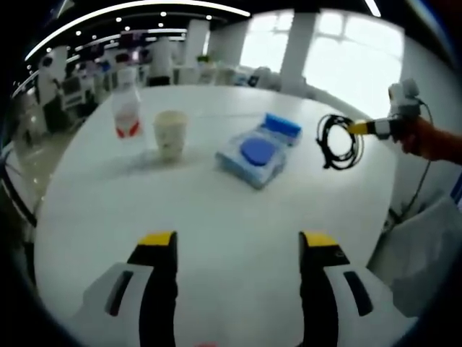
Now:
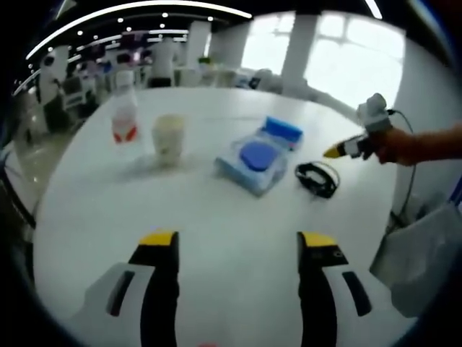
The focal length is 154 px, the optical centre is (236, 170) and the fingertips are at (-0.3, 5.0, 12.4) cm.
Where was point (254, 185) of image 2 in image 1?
[254, 179]
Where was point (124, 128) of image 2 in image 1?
[128, 123]
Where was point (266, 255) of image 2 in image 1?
[266, 249]
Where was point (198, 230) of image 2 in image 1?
[198, 225]
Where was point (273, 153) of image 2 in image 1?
[272, 148]
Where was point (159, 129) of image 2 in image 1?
[161, 124]
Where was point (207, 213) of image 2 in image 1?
[208, 207]
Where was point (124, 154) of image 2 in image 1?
[127, 149]
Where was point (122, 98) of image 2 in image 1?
[125, 95]
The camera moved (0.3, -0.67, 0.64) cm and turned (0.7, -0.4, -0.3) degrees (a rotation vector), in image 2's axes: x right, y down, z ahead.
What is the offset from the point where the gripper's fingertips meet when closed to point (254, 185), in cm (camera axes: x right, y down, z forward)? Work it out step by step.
Same point in image 1: (254, 179)
Lens distortion: small
Without the rotation = (254, 179) rotated by (-0.7, 0.4, 0.3) degrees = (255, 181)
Shift in y = 181 - 185 = -4 px, too small to triangulate
Estimated depth ≈ 25.6 cm
Right of the camera = (x - centre x) × depth / focal length = (254 - 236) × 25.6 / 154 = 3.0 cm
Down from the camera = (y - centre y) × depth / focal length = (185 - 170) × 25.6 / 154 = 2.5 cm
Offset = (right, down, depth) - fingertips = (3.0, 2.5, 25.6) - (-0.3, 5.0, 12.4) = (3.3, -2.5, 13.2) cm
Between the fingers? no
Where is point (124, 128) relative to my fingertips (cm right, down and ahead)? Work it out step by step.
Same point in image 1: (128, 123)
Lens distortion: too large to triangulate
Estimated depth ≈ 18.2 cm
Right of the camera ≈ -17.2 cm
Down from the camera ≈ -6.4 cm
Offset = (right, down, depth) - fingertips = (-17.2, -6.4, 18.2) - (-0.3, 5.0, 12.4) = (-16.9, -11.4, 5.8) cm
Between the fingers? no
